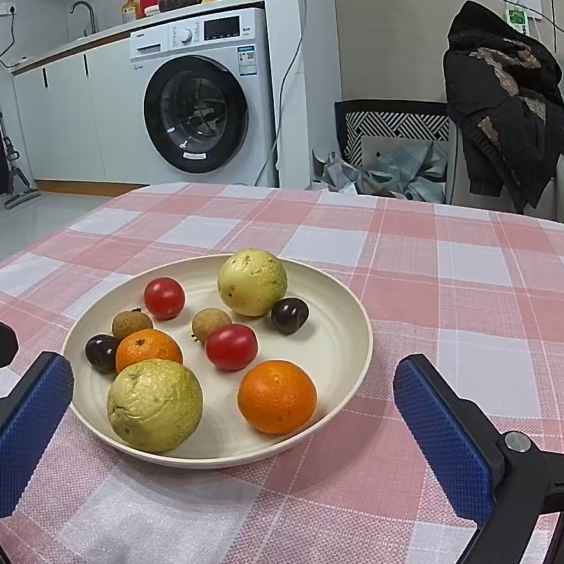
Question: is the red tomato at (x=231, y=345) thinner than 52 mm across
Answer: Yes.

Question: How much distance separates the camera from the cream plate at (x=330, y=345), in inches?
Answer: 10 in.

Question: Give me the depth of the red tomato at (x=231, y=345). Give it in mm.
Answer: 225 mm.

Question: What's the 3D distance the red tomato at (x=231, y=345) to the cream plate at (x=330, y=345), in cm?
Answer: 7 cm.

